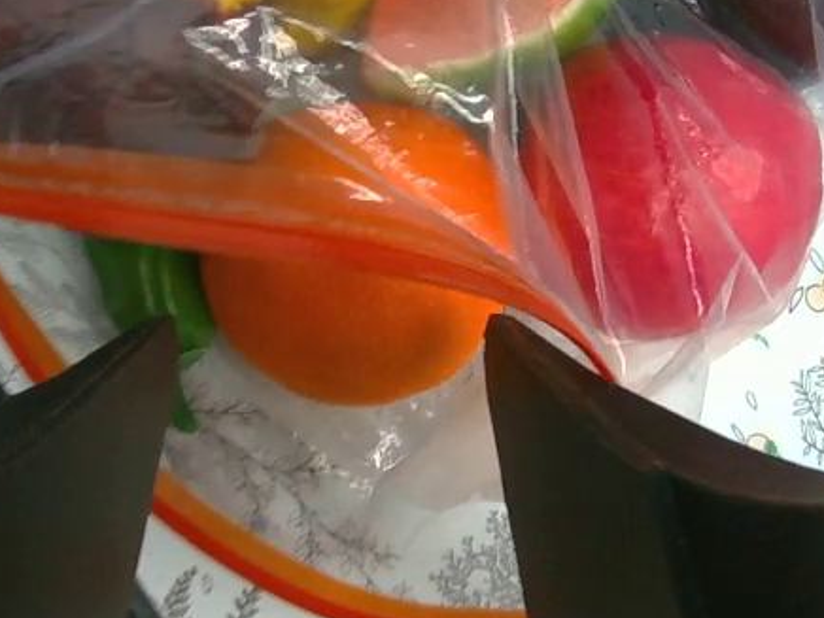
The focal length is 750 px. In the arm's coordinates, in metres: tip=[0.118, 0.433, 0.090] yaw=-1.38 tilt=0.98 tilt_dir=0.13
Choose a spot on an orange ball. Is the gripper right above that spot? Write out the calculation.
Orange ball: pixel (335, 297)
Where the gripper would land: (324, 333)
Offset right in the image ≈ 0.002 m
Offset up in the image ≈ 0.008 m
Image right, in the arm's axes = (cos(yaw), sin(yaw)) = (cos(-1.38), sin(-1.38)) = (0.190, -0.982)
Image up, in the arm's axes = (-sin(yaw), cos(yaw)) = (0.982, 0.190)
Move = offset right × image right + offset up × image up = 0.002 × (0.190, -0.982) + 0.008 × (0.982, 0.190) = (0.008, 0.000) m
Target = tip + move = (0.118, 0.433) + (0.008, 0.000) = (0.126, 0.433) m
Length of the move = √(0.008² + 0.000²) = 0.008 m
Lined up (within 0.02 m)? 0.008 < 0.02, so yes
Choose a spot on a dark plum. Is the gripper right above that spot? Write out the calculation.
Dark plum: pixel (91, 4)
Where the gripper would land: (324, 333)
Offset right in the image ≈ -0.044 m
Offset up in the image ≈ 0.057 m
Image right, in the arm's axes = (cos(yaw), sin(yaw)) = (cos(-1.38), sin(-1.38)) = (0.190, -0.982)
Image up, in the arm's axes = (-sin(yaw), cos(yaw)) = (0.982, 0.190)
Move = offset right × image right + offset up × image up = -0.044 × (0.190, -0.982) + 0.057 × (0.982, 0.190) = (0.048, 0.054) m
Target = tip + move = (0.118, 0.433) + (0.048, 0.054) = (0.166, 0.487) m
Length of the move = √(0.048² + 0.054²) = 0.072 m
Lined up (within 0.02 m)? 0.072 ≥ 0.02, so no
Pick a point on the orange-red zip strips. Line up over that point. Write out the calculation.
Orange-red zip strips: pixel (205, 203)
Where the gripper would land: (324, 333)
Offset right in the image ≈ -0.023 m
Offset up in the image ≈ 0.023 m
Image right, in the arm's axes = (cos(yaw), sin(yaw)) = (cos(-1.38), sin(-1.38)) = (0.190, -0.982)
Image up, in the arm's axes = (-sin(yaw), cos(yaw)) = (0.982, 0.190)
Move = offset right × image right + offset up × image up = -0.023 × (0.190, -0.982) + 0.023 × (0.982, 0.190) = (0.018, 0.027) m
Target = tip + move = (0.118, 0.433) + (0.018, 0.027) = (0.136, 0.460) m
Length of the move = √(0.018² + 0.027²) = 0.032 m
Lined up before moving (within 0.02 m)? 0.032 ≥ 0.02, so no
